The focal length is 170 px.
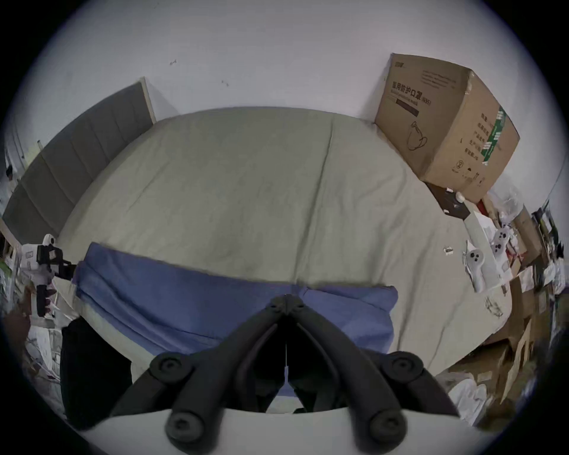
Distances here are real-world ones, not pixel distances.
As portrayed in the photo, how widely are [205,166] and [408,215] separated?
23.02 inches

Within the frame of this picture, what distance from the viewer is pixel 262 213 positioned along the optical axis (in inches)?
13.52

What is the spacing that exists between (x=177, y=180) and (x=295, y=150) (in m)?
0.367

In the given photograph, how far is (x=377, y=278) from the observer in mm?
269

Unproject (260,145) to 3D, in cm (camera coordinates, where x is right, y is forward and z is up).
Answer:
(-8.0, 50.9, 27.3)

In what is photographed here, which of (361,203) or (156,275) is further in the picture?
(361,203)

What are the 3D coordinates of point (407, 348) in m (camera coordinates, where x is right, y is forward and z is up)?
(0.214, 0.189, -0.211)

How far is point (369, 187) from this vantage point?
1.357 feet

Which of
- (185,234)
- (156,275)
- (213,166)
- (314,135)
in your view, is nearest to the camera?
(156,275)

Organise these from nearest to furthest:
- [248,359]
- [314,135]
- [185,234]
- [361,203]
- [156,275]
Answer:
[248,359]
[156,275]
[185,234]
[361,203]
[314,135]

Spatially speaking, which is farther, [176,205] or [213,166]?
[213,166]

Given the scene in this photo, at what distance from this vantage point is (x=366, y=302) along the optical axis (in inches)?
9.37

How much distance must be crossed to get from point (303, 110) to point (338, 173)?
621 mm

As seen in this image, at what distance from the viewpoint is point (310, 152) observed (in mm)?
493

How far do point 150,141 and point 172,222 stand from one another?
659mm

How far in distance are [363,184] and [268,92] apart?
0.816 metres

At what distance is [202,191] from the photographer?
37.6cm

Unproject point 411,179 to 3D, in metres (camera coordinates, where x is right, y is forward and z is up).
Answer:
(0.460, 0.478, 0.176)

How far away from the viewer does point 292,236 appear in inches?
12.39

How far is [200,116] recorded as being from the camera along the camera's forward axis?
0.738 meters

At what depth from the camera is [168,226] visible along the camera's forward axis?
1.033 feet

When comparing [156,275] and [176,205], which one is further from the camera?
[176,205]

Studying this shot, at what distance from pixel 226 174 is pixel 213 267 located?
0.258m
